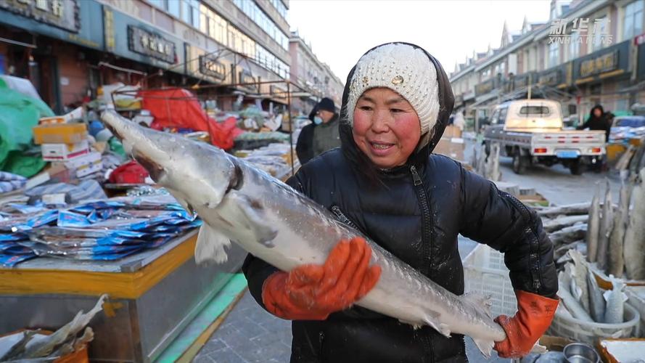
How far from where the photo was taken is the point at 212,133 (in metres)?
11.9

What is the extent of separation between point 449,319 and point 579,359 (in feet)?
6.02

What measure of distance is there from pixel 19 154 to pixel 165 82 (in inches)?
520

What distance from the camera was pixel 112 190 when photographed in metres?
6.25

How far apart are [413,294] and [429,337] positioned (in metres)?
0.23

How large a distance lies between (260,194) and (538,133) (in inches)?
505

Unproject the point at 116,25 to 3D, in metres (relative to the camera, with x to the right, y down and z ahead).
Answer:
(-6.21, -4.71, 12.44)

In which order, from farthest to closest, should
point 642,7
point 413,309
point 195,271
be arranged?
point 642,7 → point 195,271 → point 413,309

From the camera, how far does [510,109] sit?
51.3 ft

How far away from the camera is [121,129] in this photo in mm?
1060

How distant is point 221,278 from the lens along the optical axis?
4.21m

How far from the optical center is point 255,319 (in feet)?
12.4

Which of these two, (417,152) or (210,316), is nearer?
(417,152)

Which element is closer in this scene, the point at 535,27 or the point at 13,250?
the point at 13,250

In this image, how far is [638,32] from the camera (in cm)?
1636

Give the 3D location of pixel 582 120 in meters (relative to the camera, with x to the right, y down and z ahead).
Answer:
(13.82, -3.21, 21.91)

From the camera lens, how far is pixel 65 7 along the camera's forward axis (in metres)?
10.0

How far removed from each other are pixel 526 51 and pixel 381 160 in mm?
26917

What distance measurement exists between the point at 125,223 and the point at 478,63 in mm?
46822

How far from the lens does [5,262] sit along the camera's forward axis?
8.94 ft

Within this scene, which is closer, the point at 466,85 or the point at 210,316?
the point at 210,316

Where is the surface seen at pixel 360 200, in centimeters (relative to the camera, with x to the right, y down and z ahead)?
(14, 7, 152)

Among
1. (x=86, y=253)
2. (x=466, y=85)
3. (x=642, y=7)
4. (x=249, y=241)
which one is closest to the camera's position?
(x=249, y=241)
